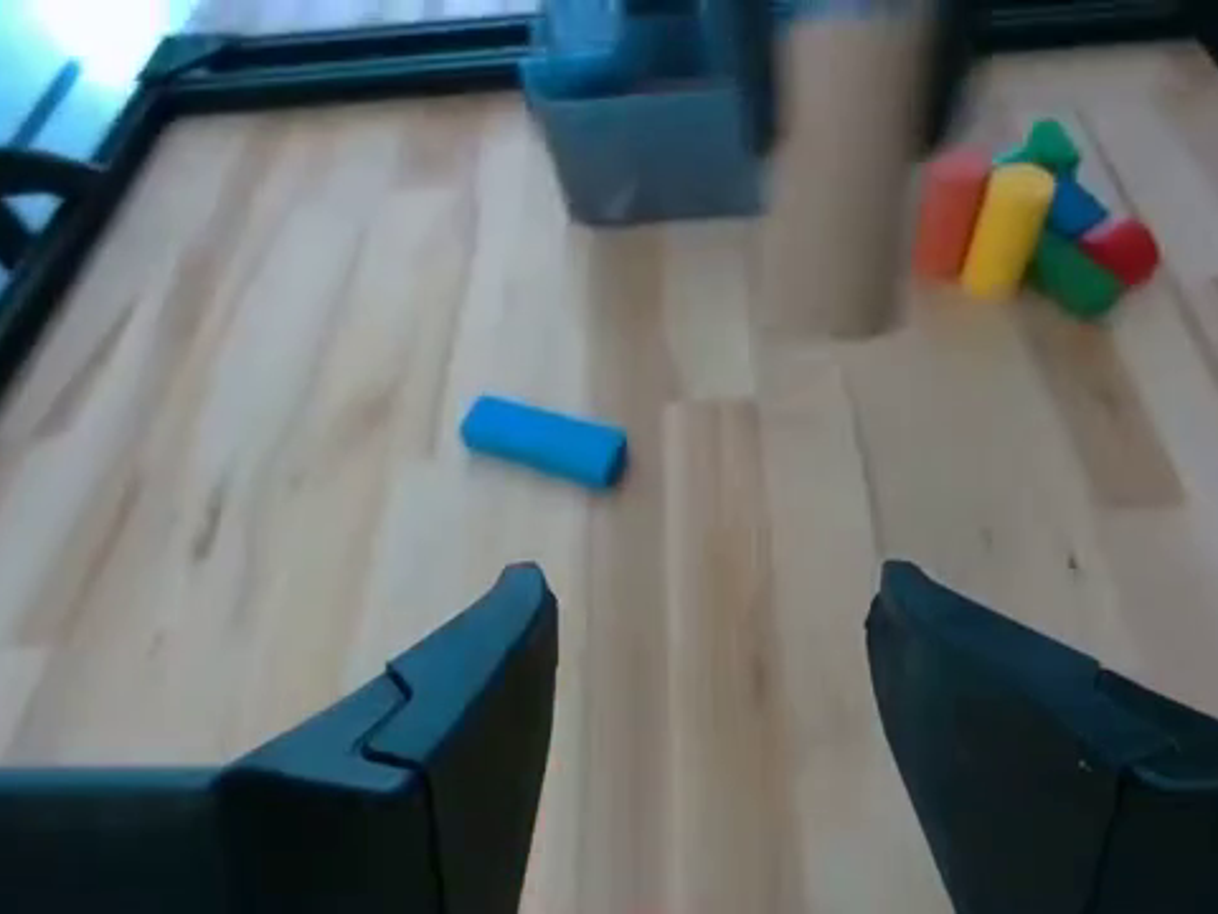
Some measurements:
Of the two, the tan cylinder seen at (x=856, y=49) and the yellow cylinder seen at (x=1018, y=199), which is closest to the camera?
the tan cylinder

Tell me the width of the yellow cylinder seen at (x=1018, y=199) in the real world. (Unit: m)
0.029 metres

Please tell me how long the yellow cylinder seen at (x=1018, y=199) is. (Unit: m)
0.067 metres

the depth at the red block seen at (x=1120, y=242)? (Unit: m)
0.411 metres

